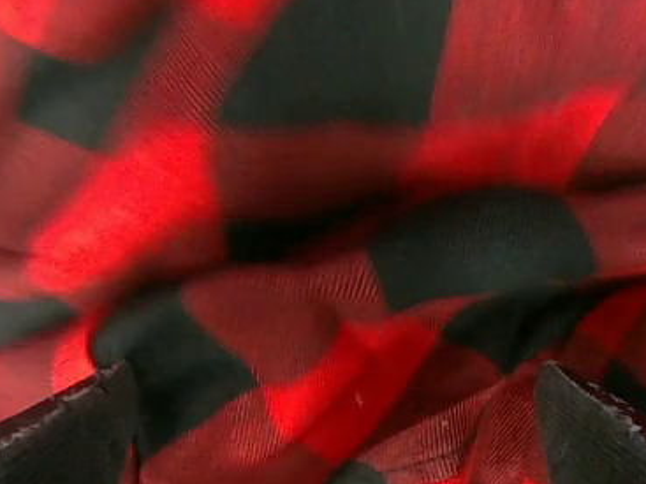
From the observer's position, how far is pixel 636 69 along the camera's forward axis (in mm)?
113

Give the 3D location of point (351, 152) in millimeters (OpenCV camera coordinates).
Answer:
(5, -16, 125)

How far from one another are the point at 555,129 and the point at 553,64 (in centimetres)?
1.3

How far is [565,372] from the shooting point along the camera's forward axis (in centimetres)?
13.8

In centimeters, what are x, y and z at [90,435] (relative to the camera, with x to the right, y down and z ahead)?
(-4.3, 3.6, 12.7)

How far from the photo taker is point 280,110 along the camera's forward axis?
123mm

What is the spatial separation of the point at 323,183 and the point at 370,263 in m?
0.017

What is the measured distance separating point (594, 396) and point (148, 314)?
0.085 meters

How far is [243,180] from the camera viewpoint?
12.8 cm

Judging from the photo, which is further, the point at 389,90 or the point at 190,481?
the point at 190,481

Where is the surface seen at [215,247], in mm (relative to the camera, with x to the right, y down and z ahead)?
(-21, 1, 136)

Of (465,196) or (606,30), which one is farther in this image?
(465,196)

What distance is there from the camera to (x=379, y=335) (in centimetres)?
14.2

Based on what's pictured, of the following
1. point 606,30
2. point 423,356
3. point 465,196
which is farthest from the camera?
point 423,356

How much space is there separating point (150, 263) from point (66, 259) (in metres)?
0.017

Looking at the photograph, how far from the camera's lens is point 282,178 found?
0.421 ft

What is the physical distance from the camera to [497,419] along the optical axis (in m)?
0.159

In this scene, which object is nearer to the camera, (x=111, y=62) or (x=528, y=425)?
(x=111, y=62)

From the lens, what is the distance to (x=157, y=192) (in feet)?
0.430

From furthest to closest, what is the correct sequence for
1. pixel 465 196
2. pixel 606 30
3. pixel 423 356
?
pixel 423 356, pixel 465 196, pixel 606 30

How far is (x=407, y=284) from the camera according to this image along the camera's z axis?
0.419 ft

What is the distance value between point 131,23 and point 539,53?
8.1 cm

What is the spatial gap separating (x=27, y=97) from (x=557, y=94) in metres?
0.105
